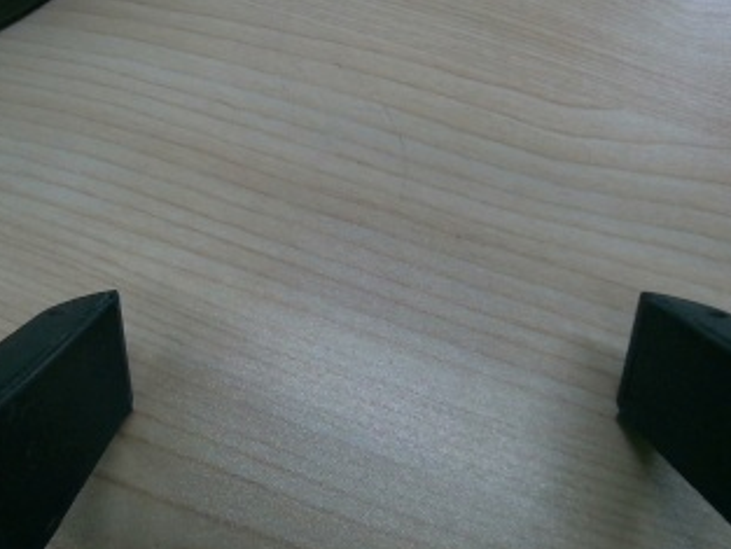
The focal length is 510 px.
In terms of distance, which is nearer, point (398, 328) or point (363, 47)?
point (398, 328)

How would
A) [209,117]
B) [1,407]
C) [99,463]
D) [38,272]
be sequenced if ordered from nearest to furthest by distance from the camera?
[1,407] < [99,463] < [38,272] < [209,117]

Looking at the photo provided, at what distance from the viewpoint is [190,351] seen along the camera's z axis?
0.103m

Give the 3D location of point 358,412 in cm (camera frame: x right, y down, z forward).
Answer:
(-0.2, 2.7, 10.0)

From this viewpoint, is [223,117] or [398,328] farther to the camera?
[223,117]

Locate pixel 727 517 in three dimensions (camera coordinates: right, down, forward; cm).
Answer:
(4.7, 3.2, 7.0)

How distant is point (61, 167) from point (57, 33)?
5.1cm

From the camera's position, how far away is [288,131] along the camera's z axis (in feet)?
0.427

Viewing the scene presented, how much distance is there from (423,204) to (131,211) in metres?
0.069

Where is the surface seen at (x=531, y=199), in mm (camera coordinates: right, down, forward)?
(40, -18, 125)

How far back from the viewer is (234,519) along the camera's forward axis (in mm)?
90

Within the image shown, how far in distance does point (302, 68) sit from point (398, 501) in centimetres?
11.2

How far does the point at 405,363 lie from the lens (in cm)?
10.5

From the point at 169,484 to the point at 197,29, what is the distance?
0.125 metres

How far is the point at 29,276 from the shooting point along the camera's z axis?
108mm

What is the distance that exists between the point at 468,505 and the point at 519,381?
0.026 metres

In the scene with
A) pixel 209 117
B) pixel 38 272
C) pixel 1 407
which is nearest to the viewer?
pixel 1 407

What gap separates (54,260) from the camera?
0.110 metres

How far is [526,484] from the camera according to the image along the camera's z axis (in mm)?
96

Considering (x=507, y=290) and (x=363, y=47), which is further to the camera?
(x=363, y=47)

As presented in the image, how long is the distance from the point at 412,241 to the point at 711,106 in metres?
0.093

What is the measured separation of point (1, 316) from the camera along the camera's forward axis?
103 mm

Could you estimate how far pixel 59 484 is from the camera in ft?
0.206
